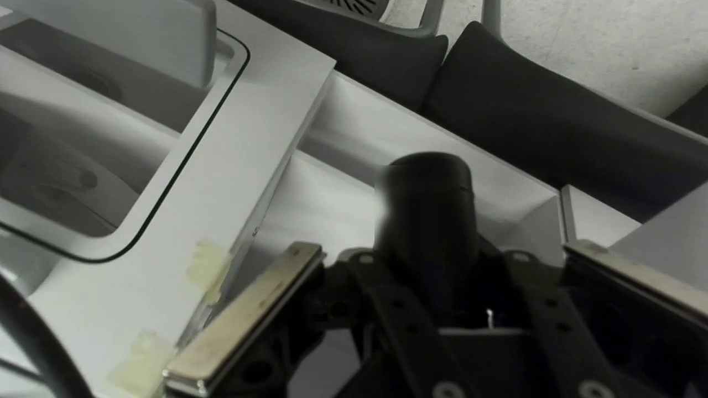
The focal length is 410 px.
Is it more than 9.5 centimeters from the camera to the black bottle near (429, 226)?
Yes

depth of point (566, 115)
38.6 centimeters

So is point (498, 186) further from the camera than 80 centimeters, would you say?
No

